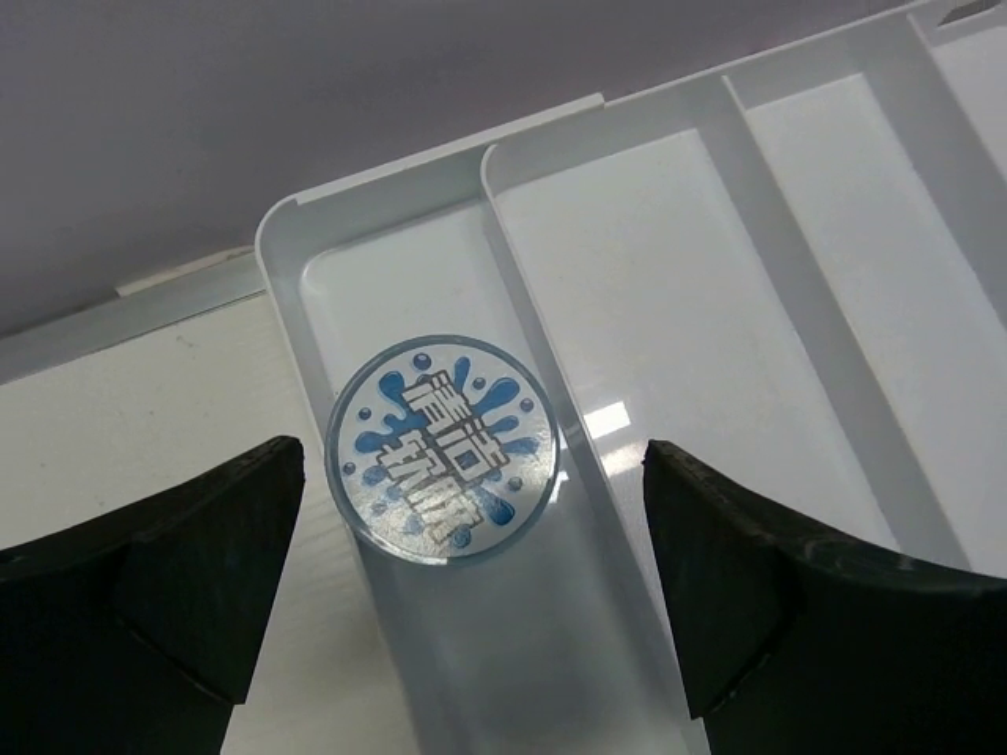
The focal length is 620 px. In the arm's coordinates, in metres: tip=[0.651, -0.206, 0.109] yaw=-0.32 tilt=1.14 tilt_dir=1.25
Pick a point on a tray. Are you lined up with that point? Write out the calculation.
Tray: at (630, 268)
Where the gripper would land if lowered straight down: (471, 462)
Gap right in the picture ≈ 0.060 m
Gap up in the picture ≈ 0.086 m
Picture right, in the arm's axes = (cos(yaw), sin(yaw)) = (cos(-0.32), sin(-0.32)) = (0.949, -0.315)
Picture up, in the arm's axes = (-sin(yaw), cos(yaw)) = (0.315, 0.949)
Move = gap right × picture right + gap up × picture up = 0.060 × (0.949, -0.315) + 0.086 × (0.315, 0.949) = (0.084, 0.063) m
New position = tip + move = (0.651, -0.206) + (0.084, 0.063) = (0.735, -0.143) m
Length of the move = √(0.084² + 0.063²) = 0.105 m
Lined up (within 0.02 m)? 0.105 ≥ 0.02, so no
